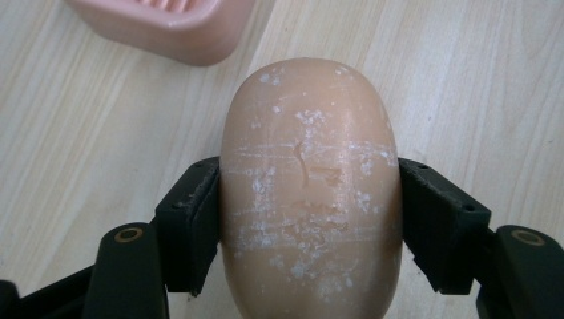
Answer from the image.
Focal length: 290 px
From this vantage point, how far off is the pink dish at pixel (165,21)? 0.117 metres
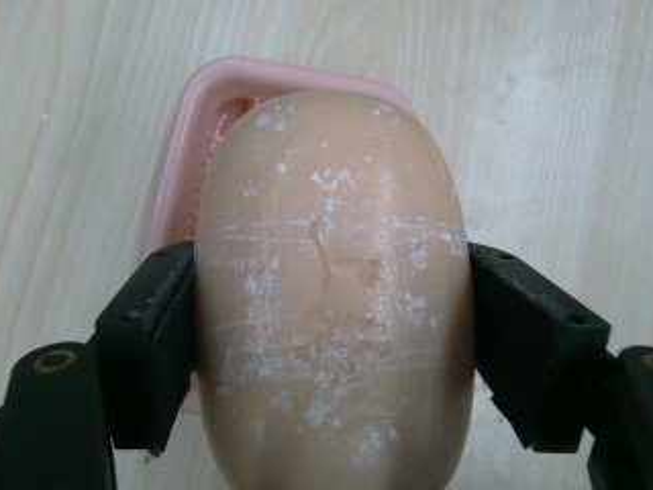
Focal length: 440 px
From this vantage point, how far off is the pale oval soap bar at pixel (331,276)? 0.074 metres
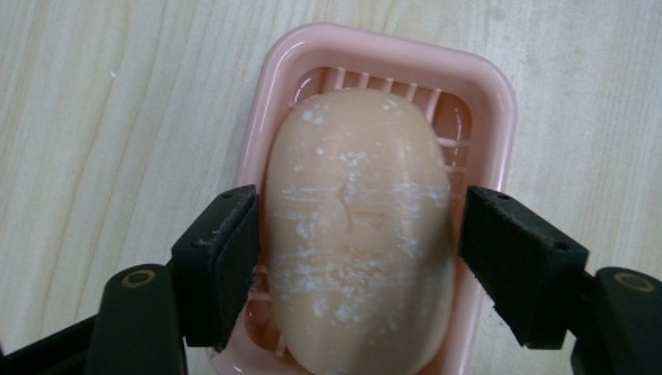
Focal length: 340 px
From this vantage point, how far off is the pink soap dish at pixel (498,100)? 0.109 metres
